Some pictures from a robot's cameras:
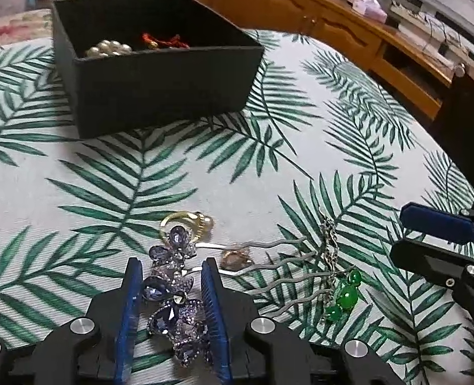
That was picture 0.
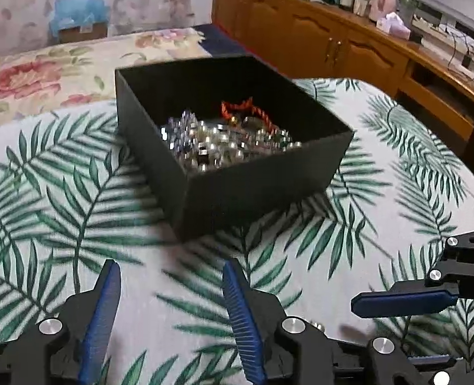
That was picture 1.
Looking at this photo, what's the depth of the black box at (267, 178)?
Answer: 17cm
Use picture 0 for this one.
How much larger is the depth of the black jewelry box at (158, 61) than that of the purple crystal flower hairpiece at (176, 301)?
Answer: 4cm
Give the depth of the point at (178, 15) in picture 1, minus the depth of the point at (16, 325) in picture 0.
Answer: 179cm
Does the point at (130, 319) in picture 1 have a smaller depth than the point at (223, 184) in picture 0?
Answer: yes
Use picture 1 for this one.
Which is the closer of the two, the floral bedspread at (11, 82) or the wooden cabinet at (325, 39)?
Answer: the floral bedspread
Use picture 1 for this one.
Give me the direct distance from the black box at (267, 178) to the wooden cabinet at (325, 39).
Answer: 149cm
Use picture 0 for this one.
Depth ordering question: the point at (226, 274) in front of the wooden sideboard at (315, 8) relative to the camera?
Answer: yes
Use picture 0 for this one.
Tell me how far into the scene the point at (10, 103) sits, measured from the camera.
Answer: 17cm
